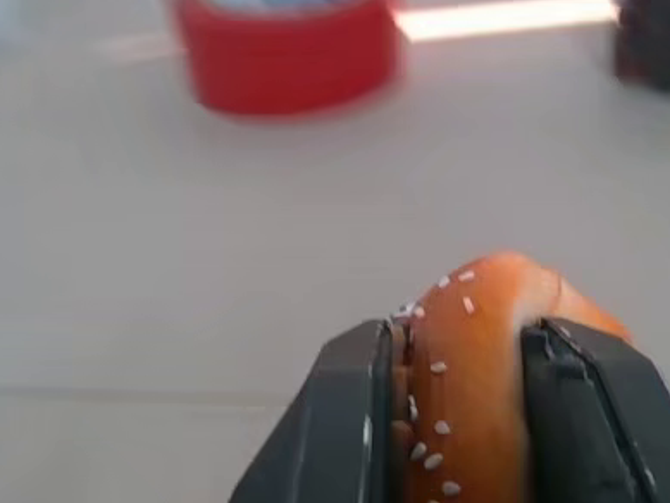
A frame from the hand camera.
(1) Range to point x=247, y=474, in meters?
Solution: From the viewpoint of this photo, point x=247, y=474 is 0.065m away.
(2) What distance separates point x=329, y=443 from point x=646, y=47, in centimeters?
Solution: The 3D distance between point x=329, y=443 and point x=646, y=47 comes to 28.2cm.
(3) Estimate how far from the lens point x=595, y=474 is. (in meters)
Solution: Looking through the camera, point x=595, y=474 is about 0.060m away.
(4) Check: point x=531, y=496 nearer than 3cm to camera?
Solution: nope
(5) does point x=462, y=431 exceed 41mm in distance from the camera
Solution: yep
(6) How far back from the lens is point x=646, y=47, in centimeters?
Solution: From the lens, point x=646, y=47 is about 28.7cm away.
